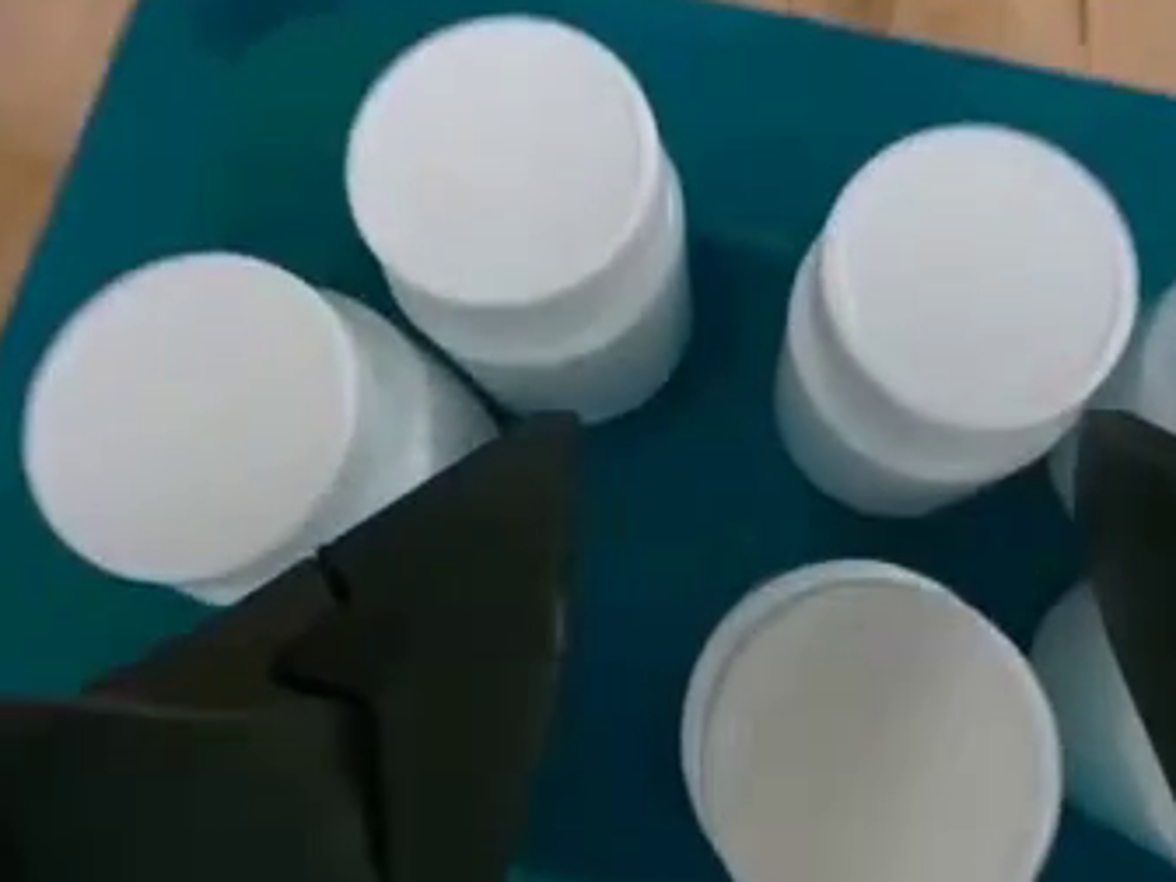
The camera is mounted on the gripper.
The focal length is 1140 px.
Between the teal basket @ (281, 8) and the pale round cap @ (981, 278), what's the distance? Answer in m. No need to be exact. approx. 0.10 metres
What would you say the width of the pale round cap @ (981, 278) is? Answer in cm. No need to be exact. approx. 3 centimetres
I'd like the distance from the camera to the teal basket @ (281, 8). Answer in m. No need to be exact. approx. 0.15 metres
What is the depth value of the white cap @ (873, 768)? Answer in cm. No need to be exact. approx. 11 centimetres
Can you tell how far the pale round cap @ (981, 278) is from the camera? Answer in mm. approx. 126 millimetres
